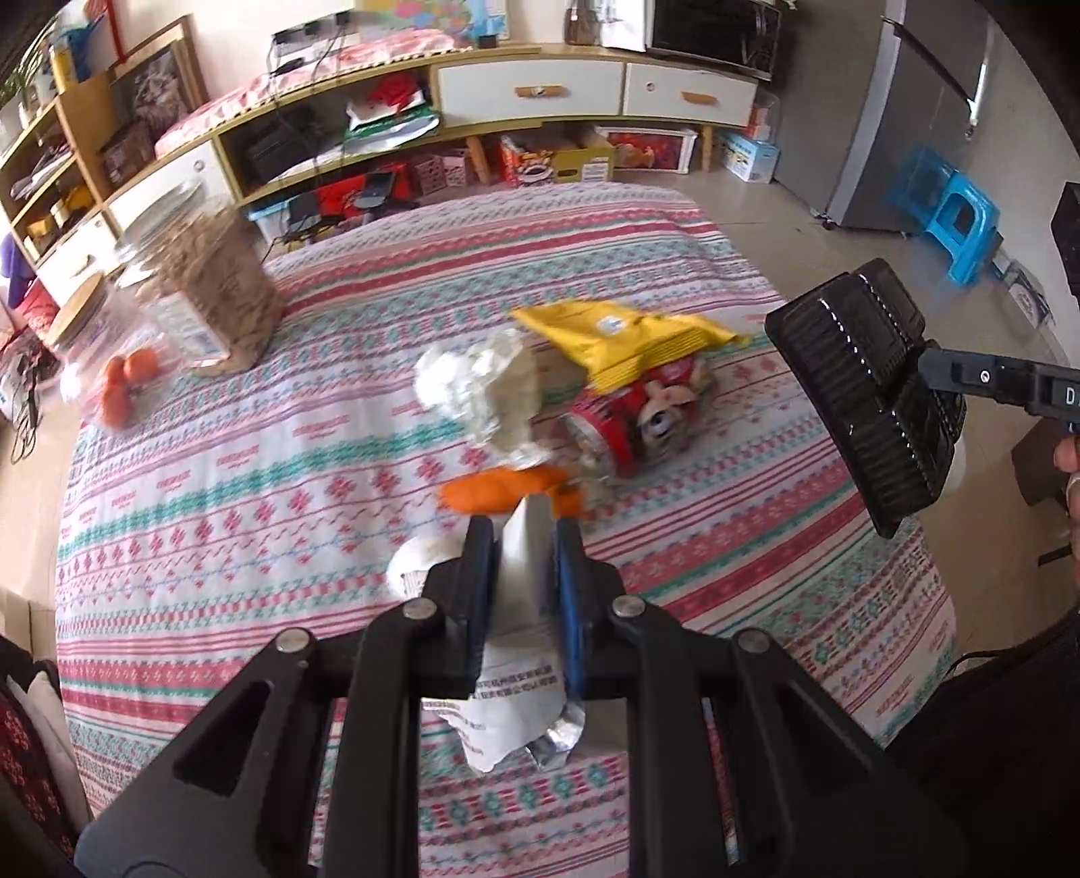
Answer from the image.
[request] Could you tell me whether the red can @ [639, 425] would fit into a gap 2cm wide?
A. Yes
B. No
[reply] B
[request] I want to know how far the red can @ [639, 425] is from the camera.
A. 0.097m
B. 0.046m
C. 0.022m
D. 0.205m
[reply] D
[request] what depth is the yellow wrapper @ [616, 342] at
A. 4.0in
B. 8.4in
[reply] B
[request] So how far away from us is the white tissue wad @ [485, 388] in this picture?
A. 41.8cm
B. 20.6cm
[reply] B
